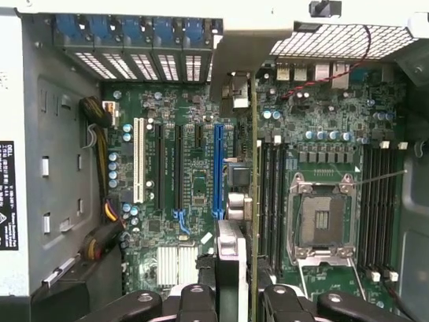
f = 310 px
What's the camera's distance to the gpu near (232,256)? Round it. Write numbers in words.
Thirteen centimetres
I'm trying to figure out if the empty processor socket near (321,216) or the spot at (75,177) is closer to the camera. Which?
The spot at (75,177)
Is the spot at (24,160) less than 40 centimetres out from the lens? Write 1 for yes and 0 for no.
1
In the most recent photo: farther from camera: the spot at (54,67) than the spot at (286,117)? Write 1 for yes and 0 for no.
0
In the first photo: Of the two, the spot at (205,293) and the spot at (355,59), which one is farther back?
The spot at (355,59)
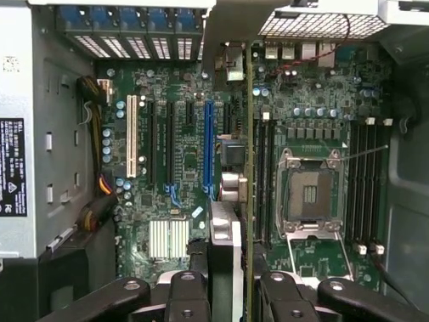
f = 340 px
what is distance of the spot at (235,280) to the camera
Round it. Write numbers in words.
Thirteen centimetres
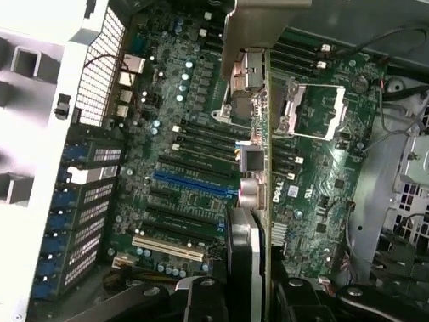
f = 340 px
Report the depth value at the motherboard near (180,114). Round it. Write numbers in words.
Forty-one centimetres
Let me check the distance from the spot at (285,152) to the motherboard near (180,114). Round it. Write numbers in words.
Fourteen centimetres
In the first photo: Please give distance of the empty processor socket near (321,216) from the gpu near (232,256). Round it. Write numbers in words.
Twenty-four centimetres
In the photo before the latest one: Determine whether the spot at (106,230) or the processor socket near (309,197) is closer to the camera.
The spot at (106,230)
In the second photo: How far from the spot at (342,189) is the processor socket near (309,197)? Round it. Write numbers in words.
Four centimetres
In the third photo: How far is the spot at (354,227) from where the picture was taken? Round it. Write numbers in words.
Forty-two centimetres
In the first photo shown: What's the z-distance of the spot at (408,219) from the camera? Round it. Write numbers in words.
Thirty-four centimetres
